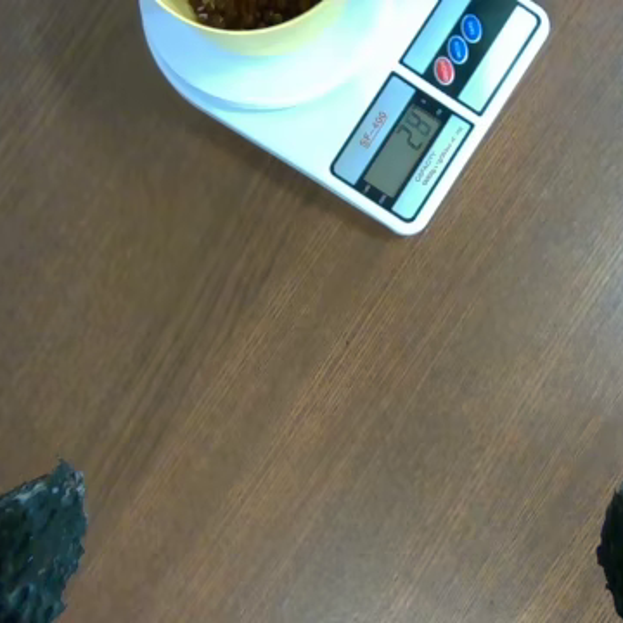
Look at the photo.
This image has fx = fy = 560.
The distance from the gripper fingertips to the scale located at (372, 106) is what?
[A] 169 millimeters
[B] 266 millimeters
B

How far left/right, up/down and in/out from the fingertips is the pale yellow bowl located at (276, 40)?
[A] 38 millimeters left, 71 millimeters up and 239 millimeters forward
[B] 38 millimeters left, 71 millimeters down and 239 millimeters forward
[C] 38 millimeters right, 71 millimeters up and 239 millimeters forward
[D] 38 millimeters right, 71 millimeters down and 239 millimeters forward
A

